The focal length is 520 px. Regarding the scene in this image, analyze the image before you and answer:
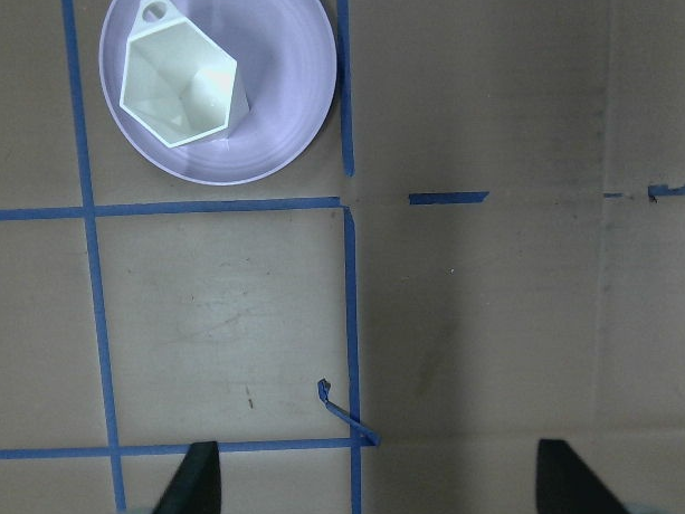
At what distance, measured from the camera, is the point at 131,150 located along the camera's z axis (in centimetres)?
46.7

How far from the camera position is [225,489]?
523 millimetres

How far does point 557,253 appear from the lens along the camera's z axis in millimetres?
487

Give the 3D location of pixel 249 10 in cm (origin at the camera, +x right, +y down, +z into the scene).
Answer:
(-8.0, -21.2, 44.5)

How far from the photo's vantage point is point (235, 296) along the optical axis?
19.29 inches

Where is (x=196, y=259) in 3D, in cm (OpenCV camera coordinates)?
(-13.7, 0.3, 48.4)

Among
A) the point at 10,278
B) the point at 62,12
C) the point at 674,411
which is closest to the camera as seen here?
the point at 62,12

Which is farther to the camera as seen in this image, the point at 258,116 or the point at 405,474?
the point at 405,474

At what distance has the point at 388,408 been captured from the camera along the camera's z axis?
1.675ft

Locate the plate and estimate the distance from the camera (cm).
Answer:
(283, 114), 45.8 cm

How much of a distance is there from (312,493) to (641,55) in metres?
0.519

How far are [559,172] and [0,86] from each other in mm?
508

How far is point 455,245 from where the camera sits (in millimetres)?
485

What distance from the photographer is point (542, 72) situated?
461 millimetres

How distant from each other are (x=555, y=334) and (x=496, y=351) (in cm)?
5.9

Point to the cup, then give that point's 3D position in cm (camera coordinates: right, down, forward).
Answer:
(181, 86), at (-14.0, -14.9, 45.1)

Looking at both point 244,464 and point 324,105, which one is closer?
point 324,105

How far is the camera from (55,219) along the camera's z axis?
475 mm

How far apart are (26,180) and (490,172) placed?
16.66 inches
